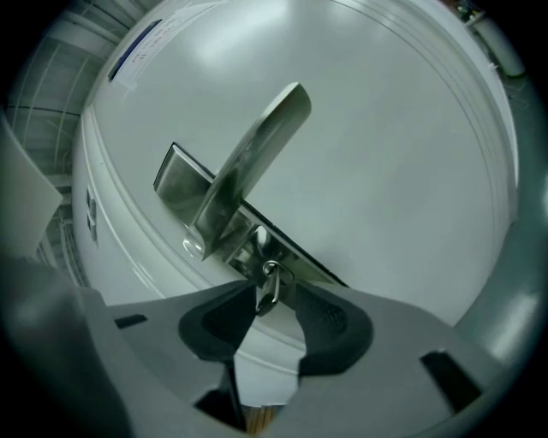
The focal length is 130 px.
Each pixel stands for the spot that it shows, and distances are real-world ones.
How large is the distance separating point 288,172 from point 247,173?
0.214ft

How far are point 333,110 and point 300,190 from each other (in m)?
0.092

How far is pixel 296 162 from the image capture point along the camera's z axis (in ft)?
0.389

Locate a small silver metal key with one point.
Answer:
(267,284)

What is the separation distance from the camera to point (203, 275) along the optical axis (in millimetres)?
161

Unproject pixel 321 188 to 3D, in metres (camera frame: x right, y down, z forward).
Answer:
(0.047, -0.029, 0.121)

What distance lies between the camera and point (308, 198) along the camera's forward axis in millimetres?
124

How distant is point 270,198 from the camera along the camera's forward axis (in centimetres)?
12.9

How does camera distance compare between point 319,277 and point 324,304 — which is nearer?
point 324,304

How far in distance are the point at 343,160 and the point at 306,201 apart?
57mm

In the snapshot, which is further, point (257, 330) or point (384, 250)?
point (257, 330)

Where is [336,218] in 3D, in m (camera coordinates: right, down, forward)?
(0.065, 0.001, 0.125)

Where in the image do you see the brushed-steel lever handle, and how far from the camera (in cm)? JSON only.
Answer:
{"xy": [257, 154], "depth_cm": 6.3}

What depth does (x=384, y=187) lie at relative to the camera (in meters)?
0.112

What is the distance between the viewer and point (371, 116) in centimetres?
9.8

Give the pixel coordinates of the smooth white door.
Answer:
[394, 172]

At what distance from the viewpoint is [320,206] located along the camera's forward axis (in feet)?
0.409

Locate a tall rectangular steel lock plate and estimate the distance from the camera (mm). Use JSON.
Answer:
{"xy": [175, 179], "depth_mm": 128}

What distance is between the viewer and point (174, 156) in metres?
0.123

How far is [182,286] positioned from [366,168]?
0.955 feet

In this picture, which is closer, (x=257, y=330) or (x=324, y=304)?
(x=324, y=304)
